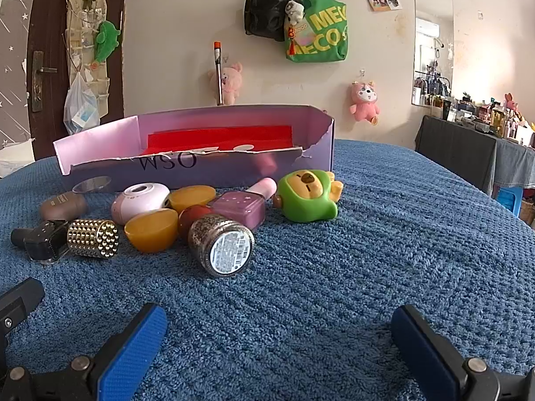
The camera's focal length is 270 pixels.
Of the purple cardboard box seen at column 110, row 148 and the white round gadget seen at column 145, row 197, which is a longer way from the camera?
purple cardboard box

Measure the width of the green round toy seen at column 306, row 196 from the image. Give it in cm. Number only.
5.1

